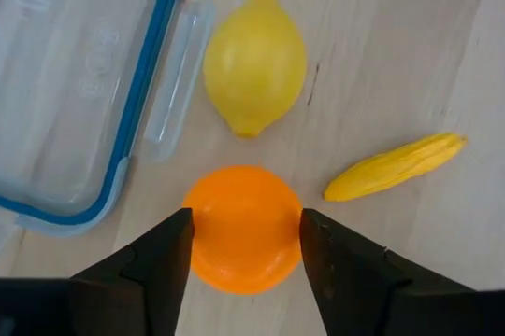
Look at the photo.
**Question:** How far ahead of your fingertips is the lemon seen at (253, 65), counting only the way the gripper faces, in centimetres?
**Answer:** Roughly 1.9 centimetres.

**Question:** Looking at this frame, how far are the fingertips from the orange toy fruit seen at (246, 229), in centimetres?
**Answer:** 0.4 centimetres.

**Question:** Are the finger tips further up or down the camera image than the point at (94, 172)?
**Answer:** Down.

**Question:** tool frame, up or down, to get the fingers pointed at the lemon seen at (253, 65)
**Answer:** Up.

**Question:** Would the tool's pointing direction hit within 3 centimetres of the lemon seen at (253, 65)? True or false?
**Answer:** False

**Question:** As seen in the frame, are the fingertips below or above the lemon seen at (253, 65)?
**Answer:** Below.

